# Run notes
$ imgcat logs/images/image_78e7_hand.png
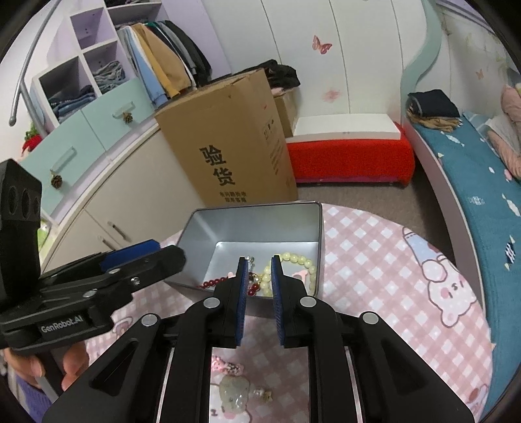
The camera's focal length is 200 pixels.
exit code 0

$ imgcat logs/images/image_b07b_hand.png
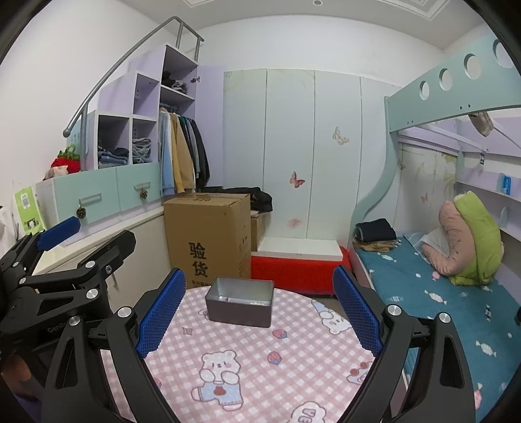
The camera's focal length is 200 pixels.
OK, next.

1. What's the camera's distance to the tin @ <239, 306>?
approximately 15.2 inches
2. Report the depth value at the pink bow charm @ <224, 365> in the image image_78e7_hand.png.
approximately 6.2 inches
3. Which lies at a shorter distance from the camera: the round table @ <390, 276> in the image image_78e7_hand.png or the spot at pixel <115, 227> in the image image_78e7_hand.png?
the round table @ <390, 276> in the image image_78e7_hand.png
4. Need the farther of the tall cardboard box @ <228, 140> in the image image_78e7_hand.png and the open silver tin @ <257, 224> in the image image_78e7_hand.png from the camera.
the tall cardboard box
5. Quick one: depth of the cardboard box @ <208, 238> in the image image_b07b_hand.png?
approximately 41.8 inches
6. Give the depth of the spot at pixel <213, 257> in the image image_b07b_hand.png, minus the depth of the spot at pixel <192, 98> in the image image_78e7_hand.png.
18.3 inches
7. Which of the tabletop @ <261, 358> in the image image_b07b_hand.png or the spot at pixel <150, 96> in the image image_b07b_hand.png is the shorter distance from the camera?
the tabletop @ <261, 358> in the image image_b07b_hand.png
